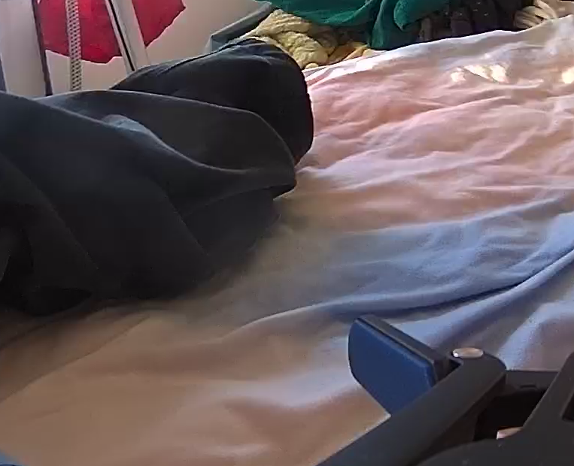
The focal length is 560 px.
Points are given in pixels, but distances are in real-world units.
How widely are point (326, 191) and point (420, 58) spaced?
0.951 feet

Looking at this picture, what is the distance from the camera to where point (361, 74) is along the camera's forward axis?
1.991 ft

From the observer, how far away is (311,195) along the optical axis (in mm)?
423

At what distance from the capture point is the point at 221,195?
351mm

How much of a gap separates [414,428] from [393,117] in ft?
1.589

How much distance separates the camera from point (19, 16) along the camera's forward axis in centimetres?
106.8

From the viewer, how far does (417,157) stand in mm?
461

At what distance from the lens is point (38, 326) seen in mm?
312

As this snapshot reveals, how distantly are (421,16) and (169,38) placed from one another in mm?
820

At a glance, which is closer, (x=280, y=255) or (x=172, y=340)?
(x=172, y=340)

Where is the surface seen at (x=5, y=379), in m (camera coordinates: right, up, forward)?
(-0.148, -0.083, 0.270)

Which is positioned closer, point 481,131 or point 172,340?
point 172,340

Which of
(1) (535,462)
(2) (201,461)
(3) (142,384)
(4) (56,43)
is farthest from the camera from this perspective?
(4) (56,43)

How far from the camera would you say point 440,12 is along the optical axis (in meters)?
1.259

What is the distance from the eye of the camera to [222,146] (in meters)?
0.363

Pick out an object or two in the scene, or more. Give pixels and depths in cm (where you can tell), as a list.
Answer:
- black garment [27, 189]
- bed [426, 189]: 40.3 cm

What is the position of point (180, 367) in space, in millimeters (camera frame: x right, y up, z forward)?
(-50, -66, 265)

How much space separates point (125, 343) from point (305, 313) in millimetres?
96
